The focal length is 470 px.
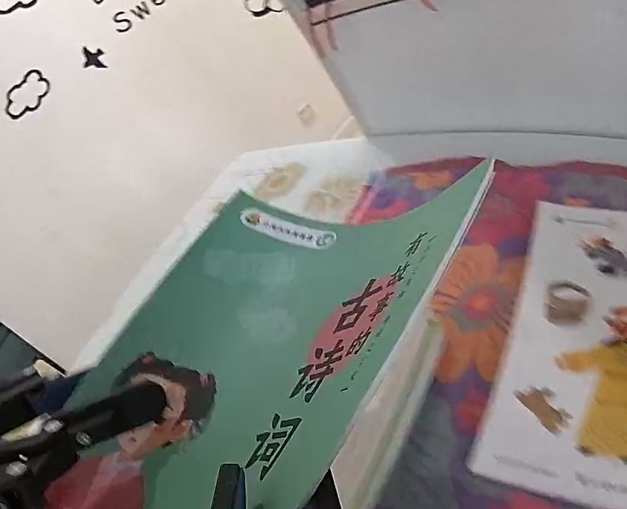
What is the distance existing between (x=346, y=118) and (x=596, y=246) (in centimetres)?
213.8

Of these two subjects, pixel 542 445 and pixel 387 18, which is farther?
pixel 387 18

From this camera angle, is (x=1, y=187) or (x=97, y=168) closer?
(x=1, y=187)

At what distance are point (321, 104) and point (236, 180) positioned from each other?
5.223ft

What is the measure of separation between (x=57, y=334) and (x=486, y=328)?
56.80 inches

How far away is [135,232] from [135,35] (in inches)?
29.53

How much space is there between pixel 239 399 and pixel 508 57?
16.91 inches

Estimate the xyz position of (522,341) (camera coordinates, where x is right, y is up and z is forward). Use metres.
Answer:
(0.137, -0.050, 0.279)

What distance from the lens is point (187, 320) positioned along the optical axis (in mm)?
190

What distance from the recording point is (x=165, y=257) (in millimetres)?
660

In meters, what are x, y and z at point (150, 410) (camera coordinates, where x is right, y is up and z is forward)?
(-0.066, -0.062, 0.173)

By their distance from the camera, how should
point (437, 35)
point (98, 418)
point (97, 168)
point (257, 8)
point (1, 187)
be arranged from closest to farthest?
point (98, 418) → point (437, 35) → point (1, 187) → point (97, 168) → point (257, 8)

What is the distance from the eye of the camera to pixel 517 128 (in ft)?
1.553

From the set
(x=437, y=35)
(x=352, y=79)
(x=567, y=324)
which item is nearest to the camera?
(x=567, y=324)

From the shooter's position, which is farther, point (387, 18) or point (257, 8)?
point (257, 8)

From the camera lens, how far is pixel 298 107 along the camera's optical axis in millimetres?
2074

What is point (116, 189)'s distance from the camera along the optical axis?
4.892ft

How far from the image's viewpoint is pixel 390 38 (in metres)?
0.472

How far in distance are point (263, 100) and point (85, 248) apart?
0.973 m

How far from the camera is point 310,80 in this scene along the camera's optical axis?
2.128 meters

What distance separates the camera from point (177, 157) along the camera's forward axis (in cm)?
165.5

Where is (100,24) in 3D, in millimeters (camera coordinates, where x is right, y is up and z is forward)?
(-706, 861, 1388)

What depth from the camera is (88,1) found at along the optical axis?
1.344m
